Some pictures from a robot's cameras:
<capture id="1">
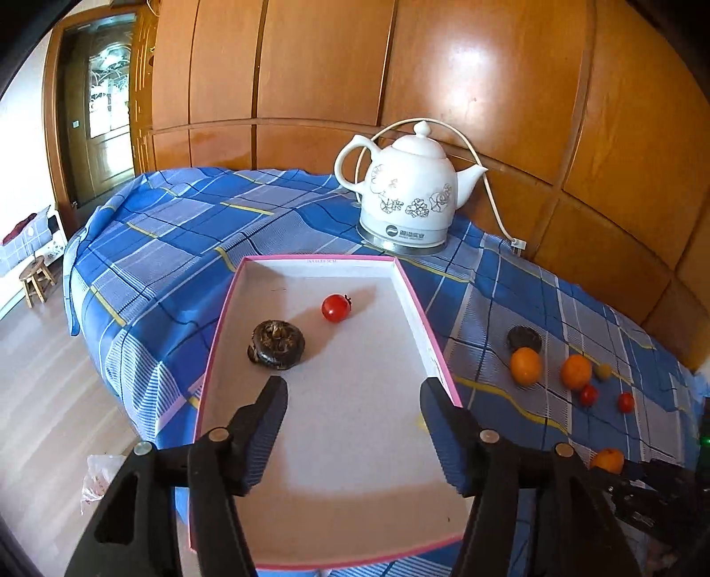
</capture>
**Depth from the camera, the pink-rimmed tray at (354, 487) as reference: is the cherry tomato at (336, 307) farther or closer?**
Farther.

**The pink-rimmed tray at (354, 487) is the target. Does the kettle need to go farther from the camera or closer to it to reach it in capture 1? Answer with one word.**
Closer.

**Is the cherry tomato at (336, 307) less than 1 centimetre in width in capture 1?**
No.

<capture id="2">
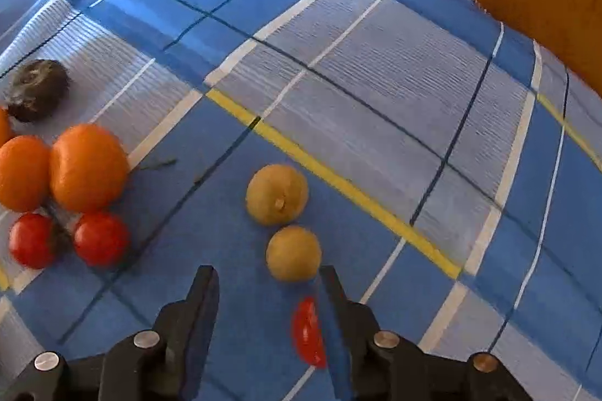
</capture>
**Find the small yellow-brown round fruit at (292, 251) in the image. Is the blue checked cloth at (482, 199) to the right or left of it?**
Right.

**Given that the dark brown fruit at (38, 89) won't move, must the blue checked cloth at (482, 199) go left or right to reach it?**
Left.

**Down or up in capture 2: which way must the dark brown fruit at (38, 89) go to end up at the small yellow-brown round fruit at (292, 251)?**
Down.

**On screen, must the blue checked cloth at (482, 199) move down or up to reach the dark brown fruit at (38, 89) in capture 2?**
Up.

